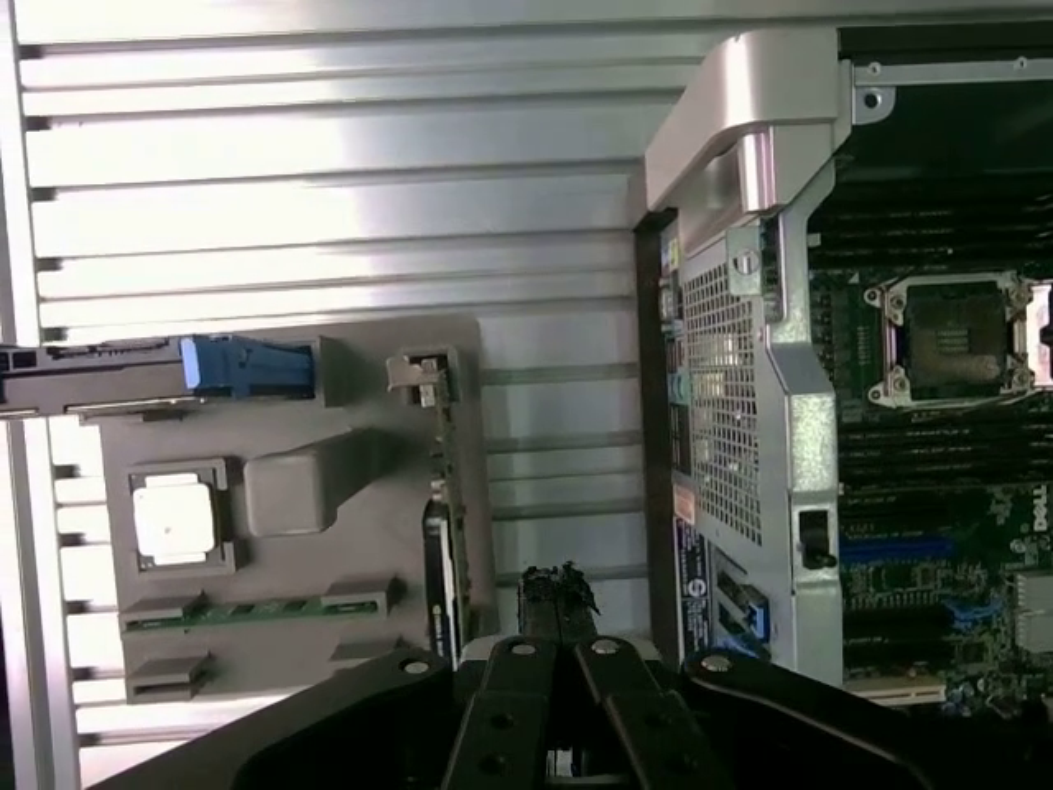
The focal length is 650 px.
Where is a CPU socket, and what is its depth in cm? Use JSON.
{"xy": [960, 333], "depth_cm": 36.4}
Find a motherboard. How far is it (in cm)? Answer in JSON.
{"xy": [930, 275], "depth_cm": 36.3}
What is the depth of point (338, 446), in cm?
27.6
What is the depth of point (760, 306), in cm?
22.8
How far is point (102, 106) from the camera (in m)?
0.369
